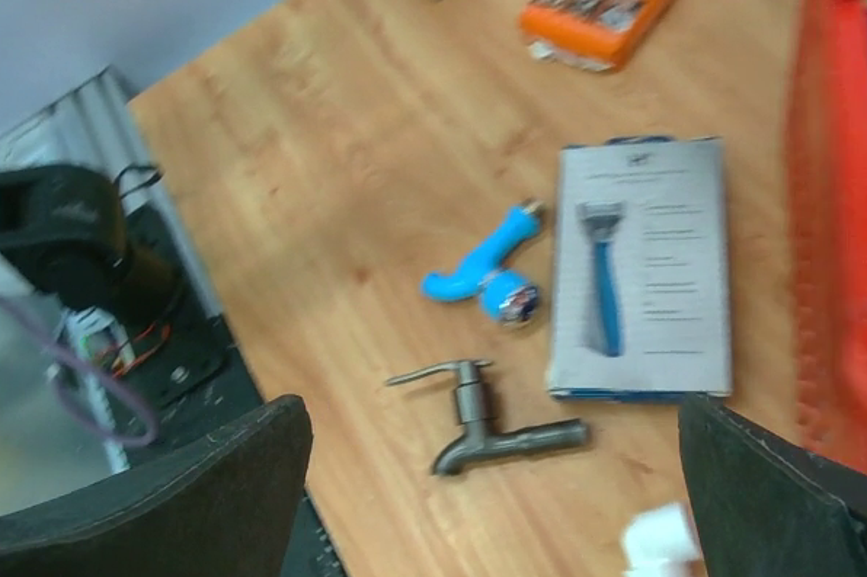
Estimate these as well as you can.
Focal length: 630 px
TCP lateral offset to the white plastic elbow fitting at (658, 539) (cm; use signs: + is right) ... +9.8
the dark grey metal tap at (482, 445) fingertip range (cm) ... 27.5
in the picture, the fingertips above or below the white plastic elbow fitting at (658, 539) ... above
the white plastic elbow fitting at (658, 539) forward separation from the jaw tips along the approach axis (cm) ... 5.7
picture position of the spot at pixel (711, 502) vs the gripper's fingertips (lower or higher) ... lower
